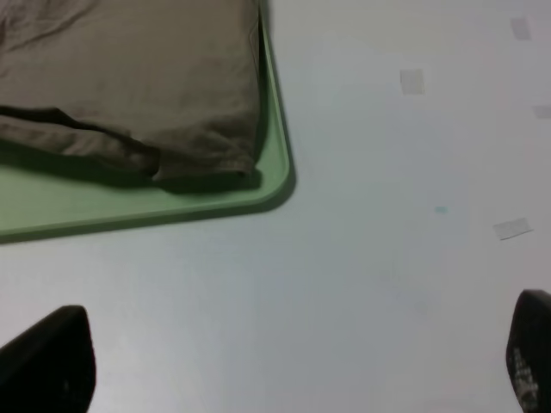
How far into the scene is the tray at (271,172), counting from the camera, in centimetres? 39.6
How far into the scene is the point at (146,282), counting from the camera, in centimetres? 35.7
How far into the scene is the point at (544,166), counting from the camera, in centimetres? 40.6
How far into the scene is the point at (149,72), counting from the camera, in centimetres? 40.6
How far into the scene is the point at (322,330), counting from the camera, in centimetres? 34.0
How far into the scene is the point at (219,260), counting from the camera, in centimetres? 36.5
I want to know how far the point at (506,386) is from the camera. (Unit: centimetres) 32.4
